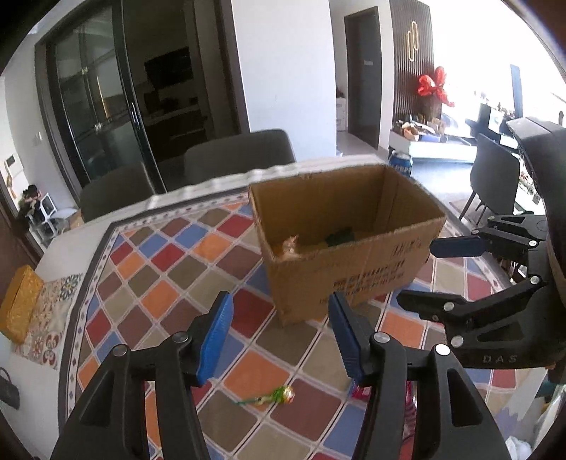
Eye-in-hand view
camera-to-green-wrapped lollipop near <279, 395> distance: 207mm
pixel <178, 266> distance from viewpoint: 401mm
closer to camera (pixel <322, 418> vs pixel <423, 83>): pixel <322, 418>
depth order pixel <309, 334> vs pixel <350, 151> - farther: pixel <350, 151>
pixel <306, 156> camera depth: 1468mm
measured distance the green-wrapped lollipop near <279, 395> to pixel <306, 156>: 1495mm
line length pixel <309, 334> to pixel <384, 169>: 285mm
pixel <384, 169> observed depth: 318mm
